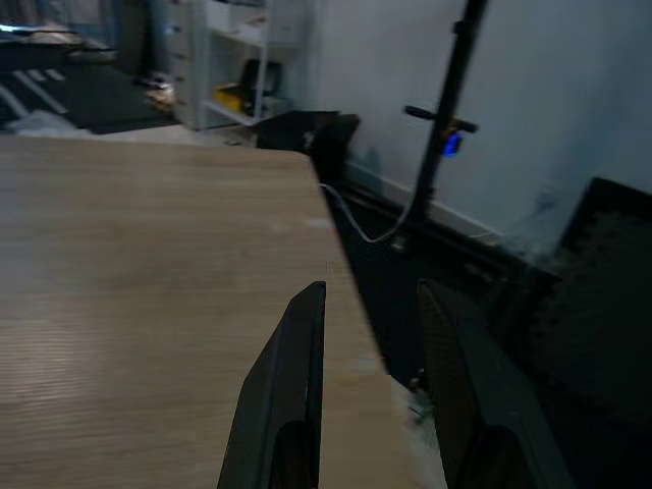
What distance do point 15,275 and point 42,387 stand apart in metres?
0.110

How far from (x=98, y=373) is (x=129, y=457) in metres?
0.059

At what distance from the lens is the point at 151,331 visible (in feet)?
0.909

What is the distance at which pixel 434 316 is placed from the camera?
0.092 metres

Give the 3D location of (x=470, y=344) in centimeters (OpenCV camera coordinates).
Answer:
(2.6, 1.9, 7.7)

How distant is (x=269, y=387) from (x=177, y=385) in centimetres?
20.3

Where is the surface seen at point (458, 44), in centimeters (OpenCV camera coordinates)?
(36.6, -54.6, 115.6)

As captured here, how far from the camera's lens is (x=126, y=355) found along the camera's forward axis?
259mm

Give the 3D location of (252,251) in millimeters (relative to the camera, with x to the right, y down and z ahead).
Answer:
(-66, 9, 367)

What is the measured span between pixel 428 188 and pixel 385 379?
122.6cm

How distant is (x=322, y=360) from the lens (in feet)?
0.262

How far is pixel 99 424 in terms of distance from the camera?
0.222 metres

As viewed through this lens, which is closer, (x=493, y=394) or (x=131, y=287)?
(x=493, y=394)

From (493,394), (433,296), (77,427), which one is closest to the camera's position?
(493,394)

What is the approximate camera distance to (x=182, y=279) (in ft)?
1.061

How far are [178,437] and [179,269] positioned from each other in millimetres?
142

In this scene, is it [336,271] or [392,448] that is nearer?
[392,448]

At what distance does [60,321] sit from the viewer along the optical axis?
274mm

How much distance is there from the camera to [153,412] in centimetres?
23.2

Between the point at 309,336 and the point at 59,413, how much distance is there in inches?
8.43

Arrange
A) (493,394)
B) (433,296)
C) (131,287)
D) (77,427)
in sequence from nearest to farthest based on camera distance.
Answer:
(493,394), (433,296), (77,427), (131,287)

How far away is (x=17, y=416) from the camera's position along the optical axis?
0.724 feet

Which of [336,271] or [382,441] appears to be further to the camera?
[336,271]
